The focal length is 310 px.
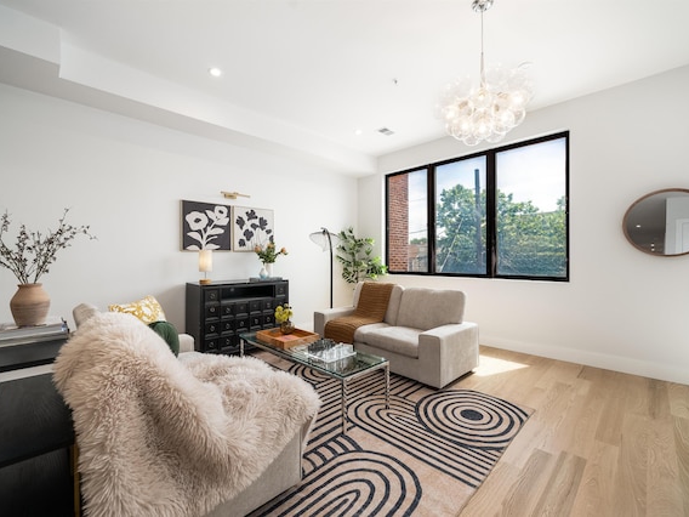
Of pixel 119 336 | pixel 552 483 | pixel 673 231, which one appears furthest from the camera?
pixel 673 231

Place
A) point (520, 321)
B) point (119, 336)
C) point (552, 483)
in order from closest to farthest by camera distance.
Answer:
point (119, 336) → point (552, 483) → point (520, 321)

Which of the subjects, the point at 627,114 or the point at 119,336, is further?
the point at 627,114

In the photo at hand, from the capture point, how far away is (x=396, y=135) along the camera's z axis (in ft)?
14.6

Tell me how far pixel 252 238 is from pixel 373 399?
8.78 ft

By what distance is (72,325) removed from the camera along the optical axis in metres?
3.01

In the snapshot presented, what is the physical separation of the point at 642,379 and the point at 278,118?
4793 mm

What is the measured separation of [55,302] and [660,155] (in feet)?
19.2

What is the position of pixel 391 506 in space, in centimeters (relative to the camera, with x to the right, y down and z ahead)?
(22, 118, 148)

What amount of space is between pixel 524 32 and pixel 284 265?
366 centimetres

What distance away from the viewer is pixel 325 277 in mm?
5143

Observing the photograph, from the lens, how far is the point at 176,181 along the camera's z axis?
3.62 metres

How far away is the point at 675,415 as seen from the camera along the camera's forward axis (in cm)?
230

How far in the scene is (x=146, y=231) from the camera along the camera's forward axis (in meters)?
3.40

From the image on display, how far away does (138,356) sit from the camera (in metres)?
1.10

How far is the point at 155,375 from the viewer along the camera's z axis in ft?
3.59

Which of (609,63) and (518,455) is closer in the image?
(518,455)

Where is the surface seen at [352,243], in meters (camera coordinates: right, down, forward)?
(0.14, -0.27, 5.53)

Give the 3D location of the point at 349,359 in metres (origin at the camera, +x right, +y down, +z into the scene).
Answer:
(0.04, 0.79, 2.41)

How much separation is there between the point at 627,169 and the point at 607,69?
0.98m

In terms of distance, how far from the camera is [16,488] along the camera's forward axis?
4.27 ft

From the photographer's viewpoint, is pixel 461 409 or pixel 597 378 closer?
pixel 461 409

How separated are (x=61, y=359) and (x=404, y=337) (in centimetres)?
246
